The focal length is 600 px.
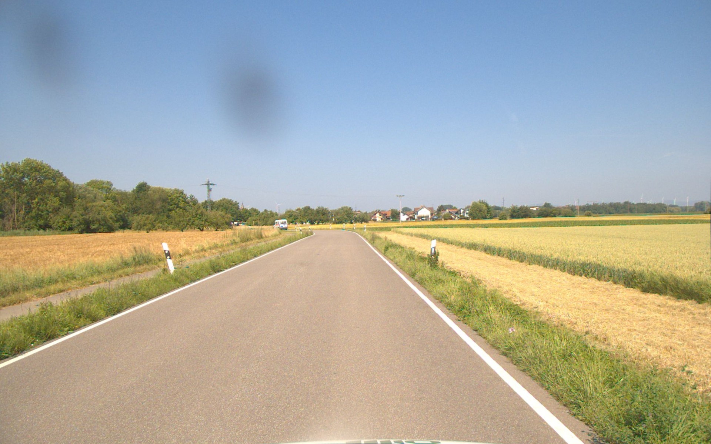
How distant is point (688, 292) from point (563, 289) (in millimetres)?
3206

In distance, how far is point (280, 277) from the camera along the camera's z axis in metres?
16.4

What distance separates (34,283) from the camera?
17.3 metres

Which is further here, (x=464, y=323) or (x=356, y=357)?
(x=464, y=323)

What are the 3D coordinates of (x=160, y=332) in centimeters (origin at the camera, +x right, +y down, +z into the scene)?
(-292, 158, 871)

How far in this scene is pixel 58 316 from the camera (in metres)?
8.90

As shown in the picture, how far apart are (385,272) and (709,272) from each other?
27.9 ft

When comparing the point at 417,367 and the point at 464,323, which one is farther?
the point at 464,323

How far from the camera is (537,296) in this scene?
14.5 metres

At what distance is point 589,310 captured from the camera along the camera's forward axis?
481 inches

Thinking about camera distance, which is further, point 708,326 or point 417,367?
point 708,326

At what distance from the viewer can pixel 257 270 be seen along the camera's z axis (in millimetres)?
19708

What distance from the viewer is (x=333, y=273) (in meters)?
17.4

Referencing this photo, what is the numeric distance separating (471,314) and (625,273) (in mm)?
10611

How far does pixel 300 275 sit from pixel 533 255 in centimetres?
1346

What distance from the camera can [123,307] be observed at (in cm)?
1111

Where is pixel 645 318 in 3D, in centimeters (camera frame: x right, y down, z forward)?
(543, 182, 1143)

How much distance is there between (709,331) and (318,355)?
709 cm

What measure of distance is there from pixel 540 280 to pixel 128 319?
517 inches

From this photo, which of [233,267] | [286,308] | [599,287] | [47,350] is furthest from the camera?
[233,267]

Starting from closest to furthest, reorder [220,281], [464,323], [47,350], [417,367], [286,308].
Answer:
[417,367] < [47,350] < [464,323] < [286,308] < [220,281]

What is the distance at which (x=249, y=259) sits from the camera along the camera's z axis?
26007 mm

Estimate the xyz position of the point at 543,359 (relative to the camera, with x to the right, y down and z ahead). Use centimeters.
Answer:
(189, 140, 622)
